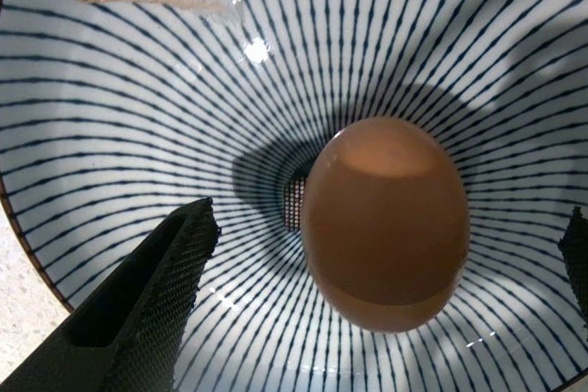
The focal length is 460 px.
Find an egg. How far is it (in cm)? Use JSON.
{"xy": [385, 223], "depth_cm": 10.3}
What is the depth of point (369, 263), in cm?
10.7
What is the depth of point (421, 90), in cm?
12.2
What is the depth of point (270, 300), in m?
0.167
